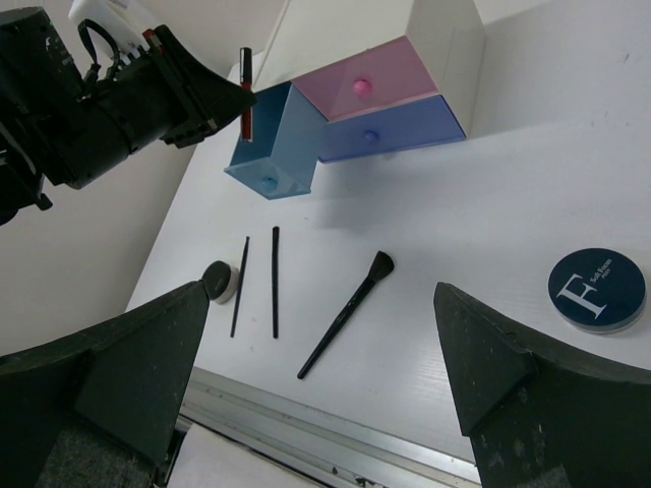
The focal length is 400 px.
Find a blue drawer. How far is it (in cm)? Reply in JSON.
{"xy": [275, 165], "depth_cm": 42.3}
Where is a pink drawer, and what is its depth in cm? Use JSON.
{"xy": [388, 75], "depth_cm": 40.5}
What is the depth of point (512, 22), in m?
0.500
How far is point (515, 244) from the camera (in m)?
0.379
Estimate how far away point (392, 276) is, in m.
0.448
